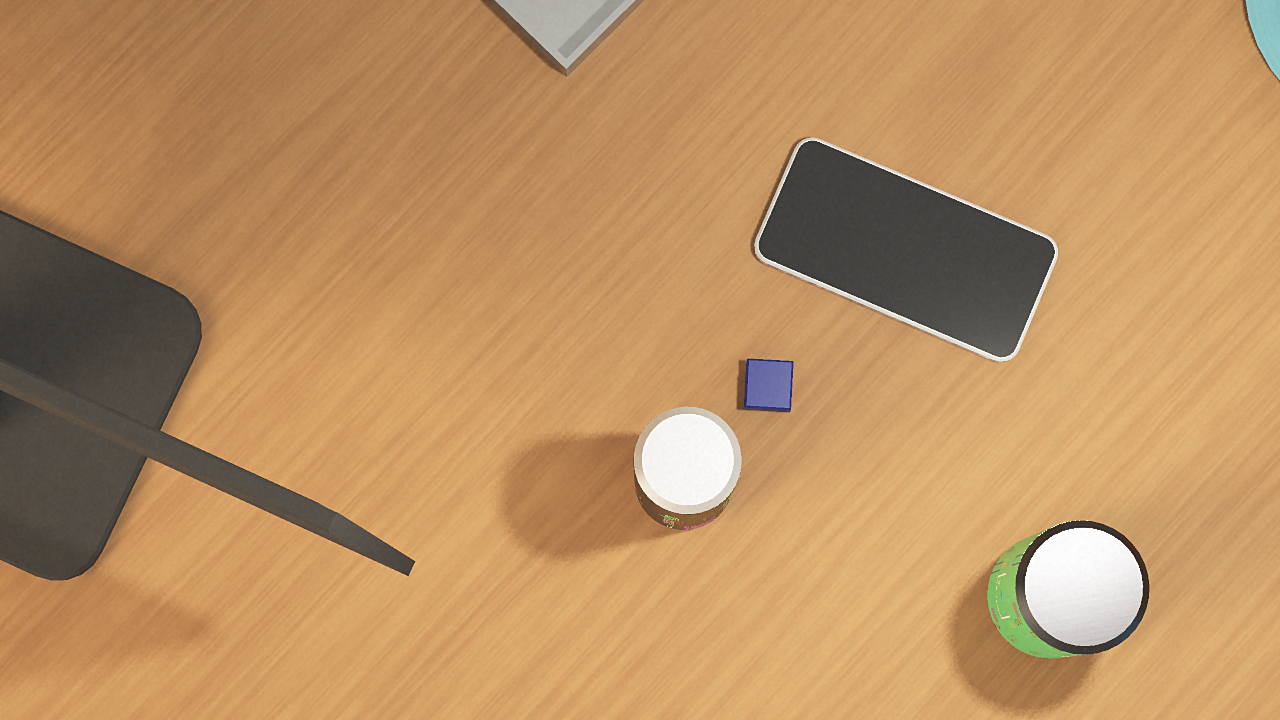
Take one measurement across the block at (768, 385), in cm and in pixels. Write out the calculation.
Real span ~ 2.7 cm
Edges: (767, 410), (770, 360)
Span in the image = sqrt((770 - 767)**2 + (410 - 360)**2) = 50 px
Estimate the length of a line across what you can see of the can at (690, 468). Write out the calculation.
Real span ~ 5.2 cm
Edges: (634, 468), (740, 468)
Span in the image = 740 - 634 = 106 px
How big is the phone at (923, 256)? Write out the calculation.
Real span ~ 15.3 cm
Edges: (775, 194), (1037, 305)
Span in the image = sqrt((1037 - 775)**2 + (305 - 194)**2) = 285 px
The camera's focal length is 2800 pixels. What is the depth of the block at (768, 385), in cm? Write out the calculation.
Distance = focal length * real span / span in the image = 2800 * 2.7 / 50 = 151.2 cm
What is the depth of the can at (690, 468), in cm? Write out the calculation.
Distance = focal length * real span / span in the image = 2800 * 5.2 / 106 = 137.4 cm
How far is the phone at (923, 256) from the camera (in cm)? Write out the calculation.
Distance = focal length * real span / span in the image = 2800 * 15.3 / 285 = 150.3 cm
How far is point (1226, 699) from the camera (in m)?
1.489
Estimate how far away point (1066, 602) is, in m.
1.373
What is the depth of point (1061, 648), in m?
1.374
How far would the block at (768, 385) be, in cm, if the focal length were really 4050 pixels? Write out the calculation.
Distance = focal length * real span / span in the image = 4050 * 2.7 / 50 = 218.7 cm
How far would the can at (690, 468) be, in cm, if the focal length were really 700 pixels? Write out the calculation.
Distance = focal length * real span / span in the image = 700 * 5.2 / 106 = 34.3 cm
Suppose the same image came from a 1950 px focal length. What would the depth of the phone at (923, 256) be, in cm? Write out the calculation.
Distance = focal length * real span / span in the image = 1950 * 15.3 / 285 = 104.7 cm
